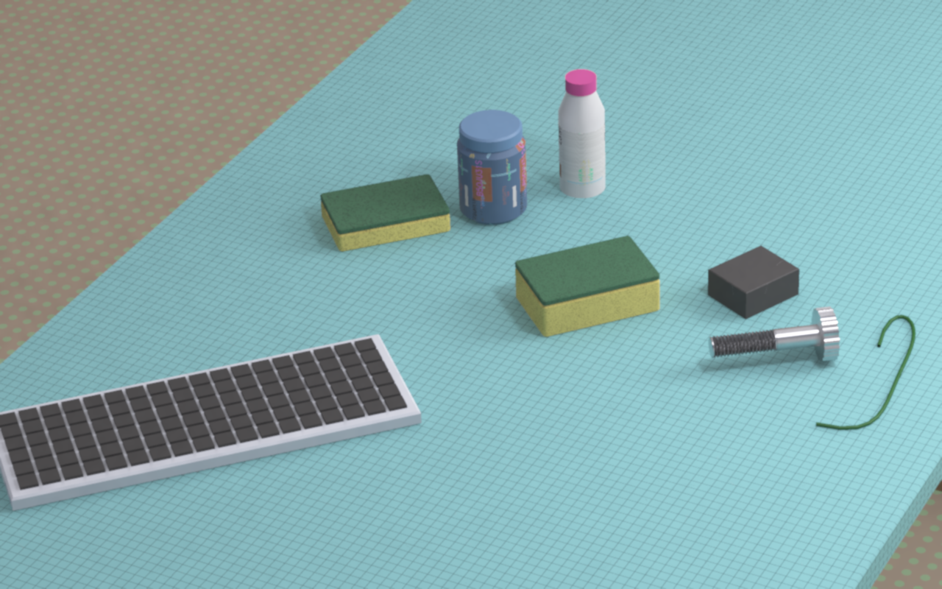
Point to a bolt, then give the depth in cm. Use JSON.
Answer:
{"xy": [784, 339], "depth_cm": 262.6}

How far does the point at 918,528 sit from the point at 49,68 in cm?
179.4

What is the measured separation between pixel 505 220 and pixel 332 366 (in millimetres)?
295

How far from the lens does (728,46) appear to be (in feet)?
10.29

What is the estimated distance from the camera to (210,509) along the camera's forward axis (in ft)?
8.19

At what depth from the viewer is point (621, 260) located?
2723 millimetres

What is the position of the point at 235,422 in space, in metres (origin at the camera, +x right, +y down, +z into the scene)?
(-0.203, 0.110, 2.572)

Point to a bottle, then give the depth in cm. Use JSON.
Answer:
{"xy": [581, 137], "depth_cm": 285.5}

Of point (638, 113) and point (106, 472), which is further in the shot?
point (638, 113)

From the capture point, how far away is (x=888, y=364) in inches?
103.90

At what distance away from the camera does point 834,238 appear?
2.82 metres

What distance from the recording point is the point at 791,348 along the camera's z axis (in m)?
2.63

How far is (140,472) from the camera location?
99.33 inches

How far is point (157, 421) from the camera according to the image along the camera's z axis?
101.65 inches

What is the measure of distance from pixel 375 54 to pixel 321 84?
3.25 inches

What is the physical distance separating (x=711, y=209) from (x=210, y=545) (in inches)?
26.40

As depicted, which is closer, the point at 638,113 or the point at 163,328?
the point at 163,328

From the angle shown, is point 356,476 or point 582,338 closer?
point 356,476

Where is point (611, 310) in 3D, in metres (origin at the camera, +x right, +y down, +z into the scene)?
(0.127, 0.014, 2.702)
